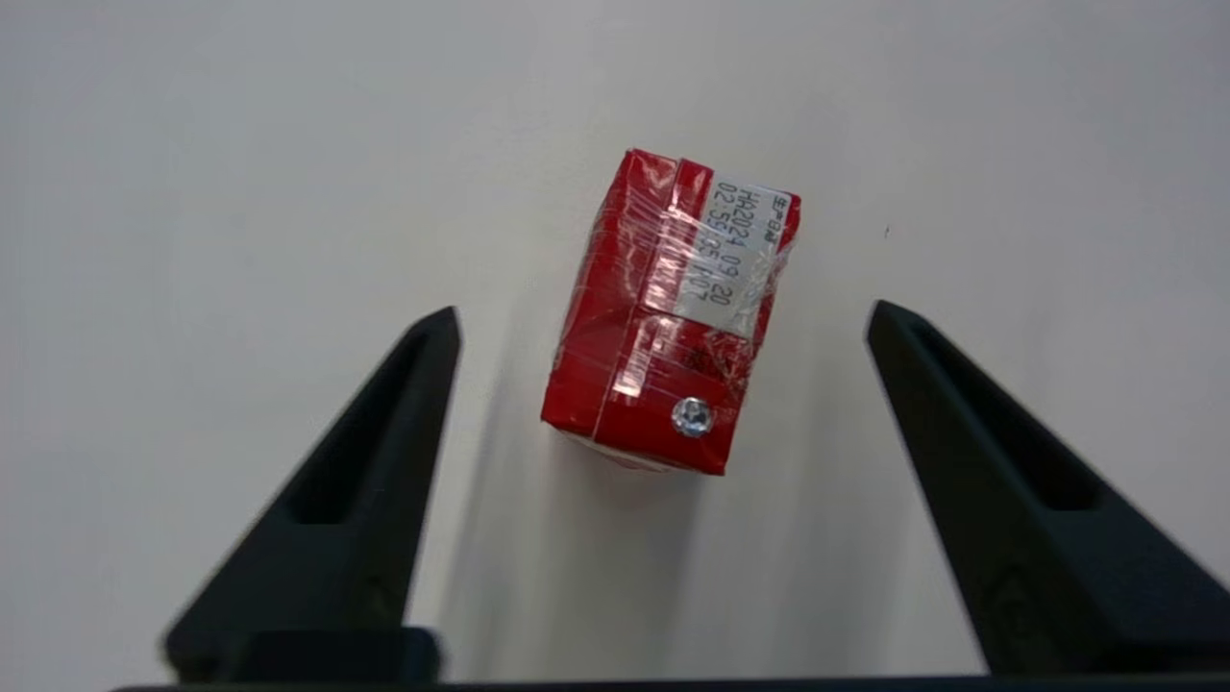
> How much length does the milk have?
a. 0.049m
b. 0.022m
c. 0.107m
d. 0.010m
a. 0.049m
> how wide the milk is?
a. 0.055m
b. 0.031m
b. 0.031m
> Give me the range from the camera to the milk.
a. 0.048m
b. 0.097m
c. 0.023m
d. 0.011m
b. 0.097m
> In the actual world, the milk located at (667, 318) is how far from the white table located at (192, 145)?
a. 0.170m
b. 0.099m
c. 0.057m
a. 0.170m
